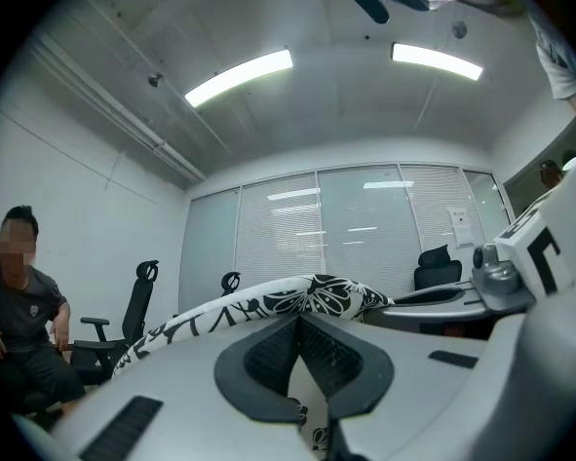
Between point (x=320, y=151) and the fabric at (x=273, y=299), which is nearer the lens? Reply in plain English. The fabric at (x=273, y=299), it seems.
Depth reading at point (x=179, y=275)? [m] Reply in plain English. Maybe 1.97 m.
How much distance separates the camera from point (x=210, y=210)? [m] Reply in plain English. 2.14 m or so.
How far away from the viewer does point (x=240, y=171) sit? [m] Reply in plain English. Around 2.18 m.
